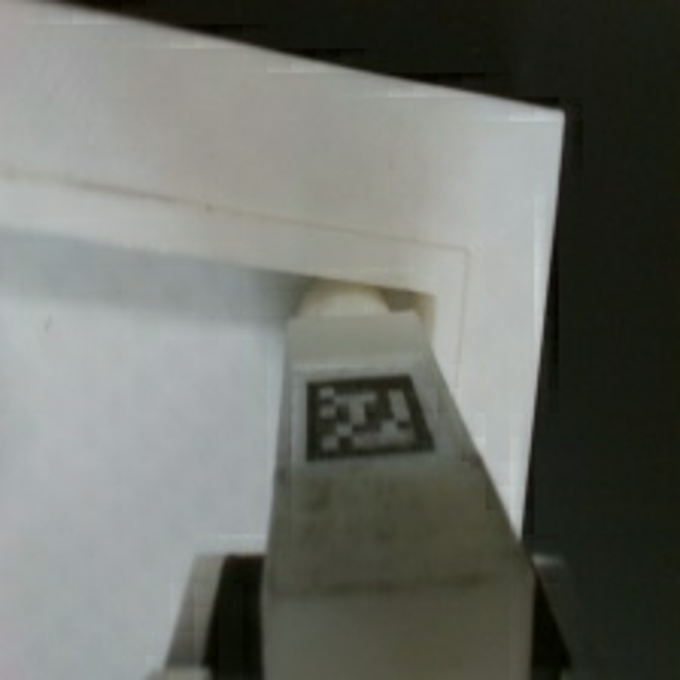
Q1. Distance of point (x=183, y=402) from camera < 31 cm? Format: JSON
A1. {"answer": true}

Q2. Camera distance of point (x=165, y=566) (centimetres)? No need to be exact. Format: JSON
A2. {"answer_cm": 15}

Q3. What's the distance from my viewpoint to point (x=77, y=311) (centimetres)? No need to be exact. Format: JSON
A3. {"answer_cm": 13}

